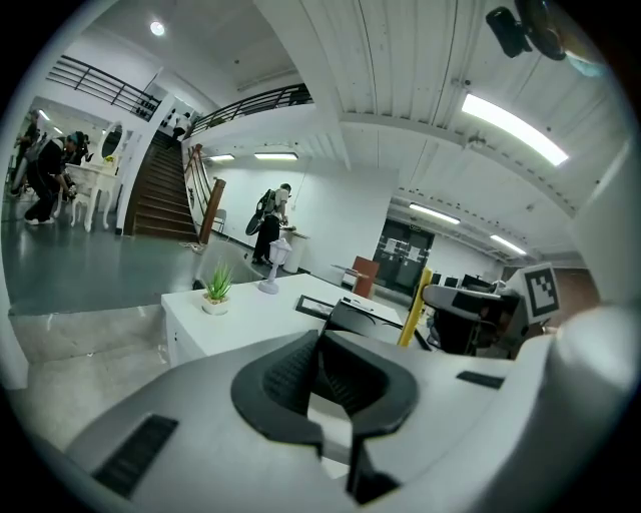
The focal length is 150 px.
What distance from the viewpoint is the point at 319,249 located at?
10.306ft

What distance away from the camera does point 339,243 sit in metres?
3.031

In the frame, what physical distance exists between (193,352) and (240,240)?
4120mm

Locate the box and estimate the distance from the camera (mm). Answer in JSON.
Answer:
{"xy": [353, 318], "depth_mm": 351}

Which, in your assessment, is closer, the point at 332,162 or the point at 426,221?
the point at 332,162

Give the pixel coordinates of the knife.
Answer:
[413, 306]

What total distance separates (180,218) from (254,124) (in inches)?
94.85

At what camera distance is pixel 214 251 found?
32.87 inches

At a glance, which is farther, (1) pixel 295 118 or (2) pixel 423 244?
(2) pixel 423 244

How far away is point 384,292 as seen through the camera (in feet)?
14.052

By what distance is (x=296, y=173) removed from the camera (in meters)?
3.361

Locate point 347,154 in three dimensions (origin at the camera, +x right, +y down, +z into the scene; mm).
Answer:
(505, -1872, 2465)

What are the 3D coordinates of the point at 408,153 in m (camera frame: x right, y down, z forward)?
(1.502, -1.741, 2.066)

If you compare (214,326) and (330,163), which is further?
(330,163)

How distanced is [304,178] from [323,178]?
443mm

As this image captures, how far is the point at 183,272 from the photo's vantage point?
1.366 meters

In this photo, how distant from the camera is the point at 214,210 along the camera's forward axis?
255.9 cm

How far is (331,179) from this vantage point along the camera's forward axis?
3.110 metres

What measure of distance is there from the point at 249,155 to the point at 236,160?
53.9 cm
